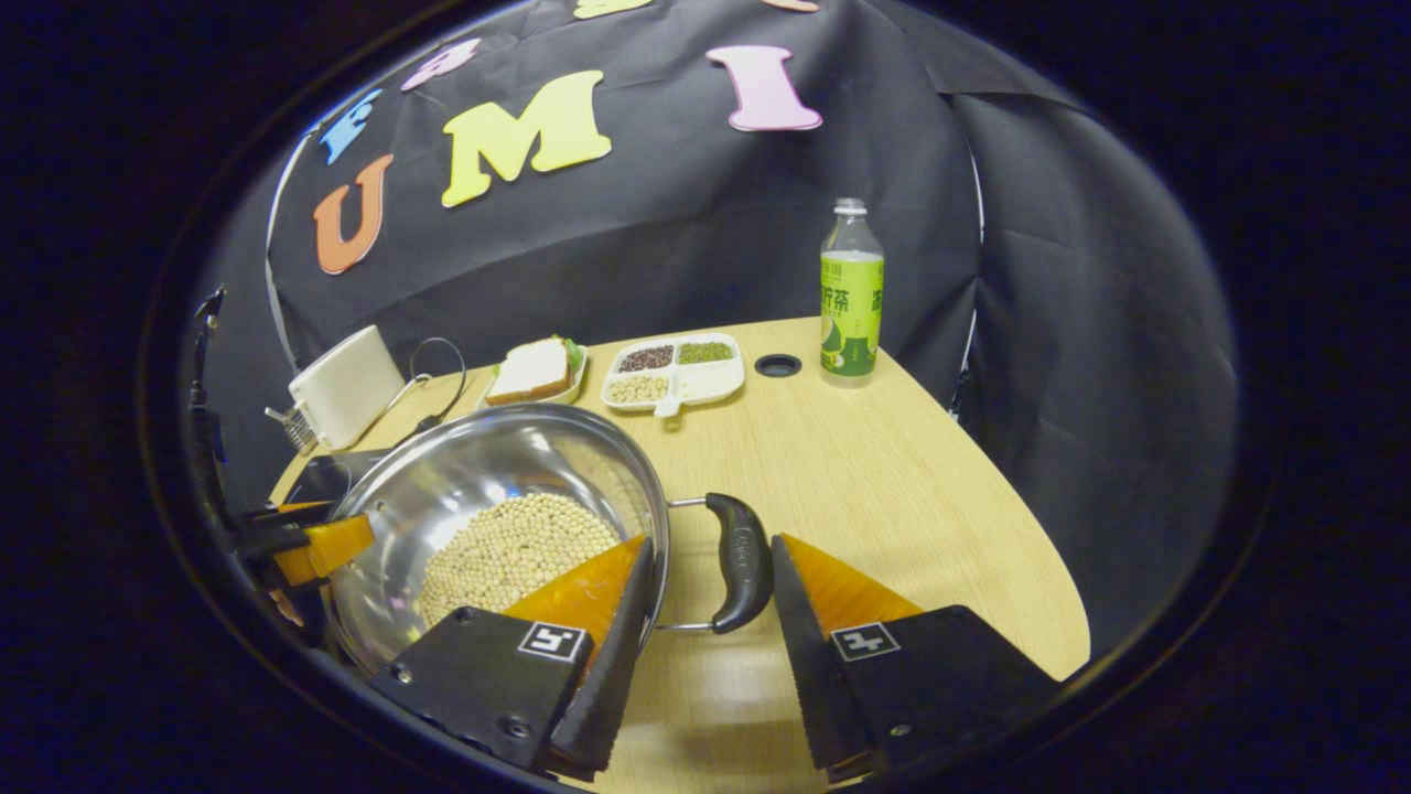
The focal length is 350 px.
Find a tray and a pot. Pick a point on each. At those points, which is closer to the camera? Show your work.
Tray: at (708, 382), depth ≈ 38.9 cm
Pot: at (536, 448), depth ≈ 24.2 cm
Comparison: 24.2 < 38.9
Closer to the camera: pot
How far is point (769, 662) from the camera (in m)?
0.141
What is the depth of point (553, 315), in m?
0.649
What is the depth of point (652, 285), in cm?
63.5
